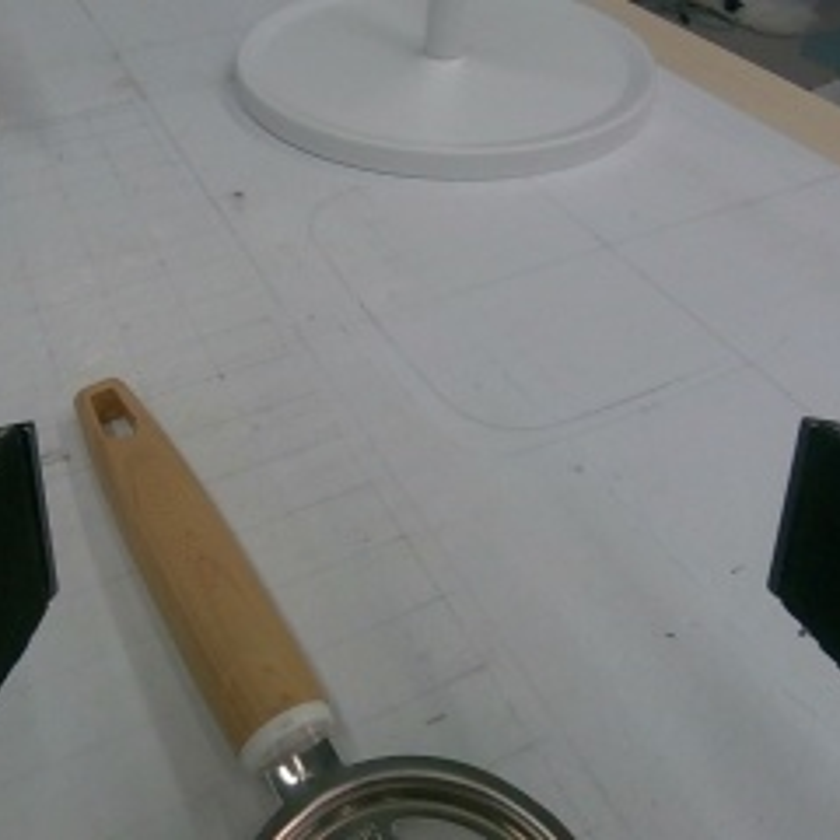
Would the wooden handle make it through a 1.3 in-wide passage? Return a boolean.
True

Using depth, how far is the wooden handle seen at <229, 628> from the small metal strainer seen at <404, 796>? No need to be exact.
2 in

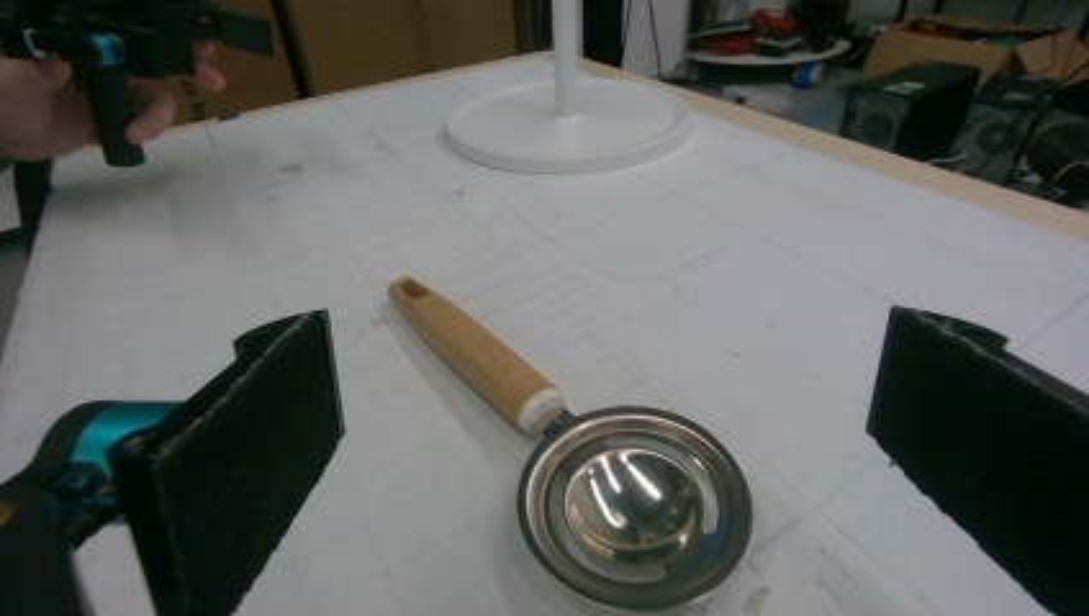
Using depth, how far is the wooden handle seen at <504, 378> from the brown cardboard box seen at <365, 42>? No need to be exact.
74 in

